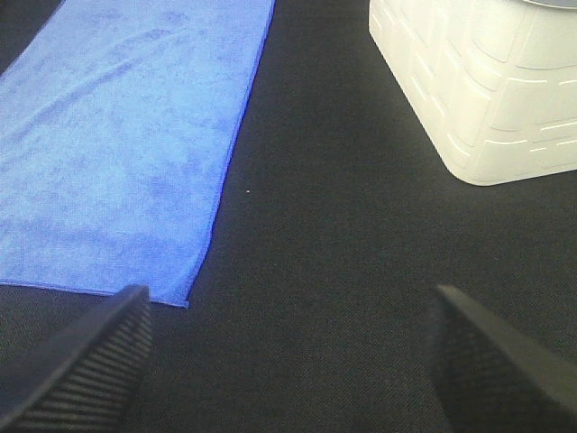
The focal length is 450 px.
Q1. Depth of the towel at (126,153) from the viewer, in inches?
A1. Around 19.6 inches.

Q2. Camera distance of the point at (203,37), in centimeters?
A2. 62.4 centimeters or so.

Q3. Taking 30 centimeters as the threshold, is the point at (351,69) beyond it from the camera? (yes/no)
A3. yes

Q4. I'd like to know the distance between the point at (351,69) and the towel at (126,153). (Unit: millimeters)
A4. It's about 292 millimeters.

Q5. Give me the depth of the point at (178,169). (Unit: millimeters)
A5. Estimated at 480 millimeters.

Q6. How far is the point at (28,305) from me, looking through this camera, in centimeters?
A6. Roughly 39.0 centimeters from the viewpoint.

